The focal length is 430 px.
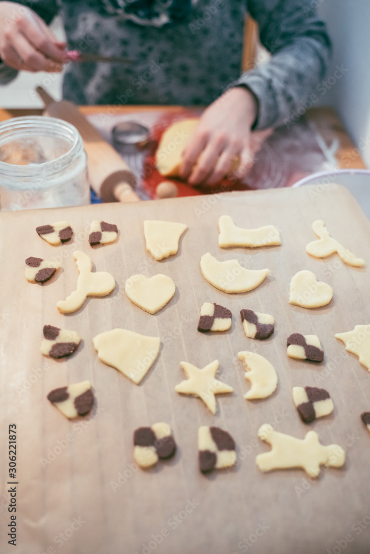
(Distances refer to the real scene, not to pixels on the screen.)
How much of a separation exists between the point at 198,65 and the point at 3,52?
516 millimetres

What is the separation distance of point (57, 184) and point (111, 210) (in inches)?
4.2

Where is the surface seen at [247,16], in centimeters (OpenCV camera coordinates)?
(20, -82, 136)

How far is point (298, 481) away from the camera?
46 centimetres

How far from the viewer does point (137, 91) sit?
3.99 feet

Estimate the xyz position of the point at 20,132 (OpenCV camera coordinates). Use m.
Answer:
(-0.30, -0.26, 0.79)

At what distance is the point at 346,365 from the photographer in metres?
0.54

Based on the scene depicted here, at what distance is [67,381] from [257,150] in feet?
2.47

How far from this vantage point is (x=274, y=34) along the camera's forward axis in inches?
46.0

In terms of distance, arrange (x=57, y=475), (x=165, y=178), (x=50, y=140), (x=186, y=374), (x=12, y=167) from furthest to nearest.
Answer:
(x=165, y=178), (x=50, y=140), (x=12, y=167), (x=186, y=374), (x=57, y=475)

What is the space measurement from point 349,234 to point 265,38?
0.79 m

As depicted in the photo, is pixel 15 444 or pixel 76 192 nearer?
pixel 15 444

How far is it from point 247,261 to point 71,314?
267 mm

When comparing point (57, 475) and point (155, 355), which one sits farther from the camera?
point (155, 355)

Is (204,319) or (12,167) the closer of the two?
(204,319)

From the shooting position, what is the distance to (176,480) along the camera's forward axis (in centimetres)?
45

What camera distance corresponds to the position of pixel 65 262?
2.05 feet

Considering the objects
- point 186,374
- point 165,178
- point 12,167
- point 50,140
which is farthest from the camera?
point 165,178

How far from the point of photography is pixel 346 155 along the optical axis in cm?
102

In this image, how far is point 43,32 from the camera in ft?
2.98

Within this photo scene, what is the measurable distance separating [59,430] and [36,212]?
345mm

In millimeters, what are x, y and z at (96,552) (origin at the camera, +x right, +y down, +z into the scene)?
(-84, 264, 412)

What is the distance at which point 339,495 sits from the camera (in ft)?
1.48
